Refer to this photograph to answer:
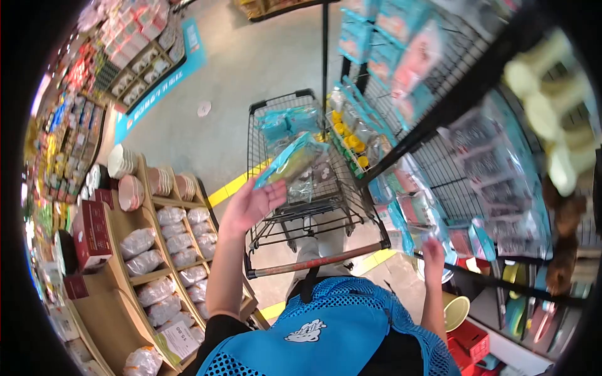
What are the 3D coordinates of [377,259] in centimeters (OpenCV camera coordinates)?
(47.9, 53.2, 137.6)

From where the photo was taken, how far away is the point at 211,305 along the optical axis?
12.02 inches

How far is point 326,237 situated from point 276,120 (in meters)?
0.90

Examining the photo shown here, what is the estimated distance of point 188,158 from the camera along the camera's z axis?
1.68 m

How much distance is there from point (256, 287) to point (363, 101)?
4.826 feet

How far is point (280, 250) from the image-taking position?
1412 mm

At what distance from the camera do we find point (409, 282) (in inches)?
53.42

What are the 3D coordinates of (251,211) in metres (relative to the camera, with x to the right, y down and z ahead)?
(-0.132, 0.042, 0.384)

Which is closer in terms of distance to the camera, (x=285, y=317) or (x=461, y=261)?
(x=285, y=317)

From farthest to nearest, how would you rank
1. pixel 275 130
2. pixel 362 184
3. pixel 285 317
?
pixel 362 184
pixel 275 130
pixel 285 317

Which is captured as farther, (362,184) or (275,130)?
(362,184)

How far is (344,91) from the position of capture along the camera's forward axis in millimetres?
827

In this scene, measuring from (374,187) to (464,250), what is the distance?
677 mm

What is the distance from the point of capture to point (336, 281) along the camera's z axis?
1.371 ft

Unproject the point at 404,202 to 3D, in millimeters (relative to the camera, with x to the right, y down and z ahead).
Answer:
(424, 56, 849)

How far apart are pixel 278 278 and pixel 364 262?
2.192 feet

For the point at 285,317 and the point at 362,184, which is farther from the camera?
the point at 362,184

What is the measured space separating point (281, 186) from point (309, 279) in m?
0.26

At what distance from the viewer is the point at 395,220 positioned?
96.8cm

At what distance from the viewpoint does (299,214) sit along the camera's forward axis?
2.579ft

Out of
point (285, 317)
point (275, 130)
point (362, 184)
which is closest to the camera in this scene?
point (285, 317)

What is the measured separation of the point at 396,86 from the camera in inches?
13.71

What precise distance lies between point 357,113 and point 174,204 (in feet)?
3.87
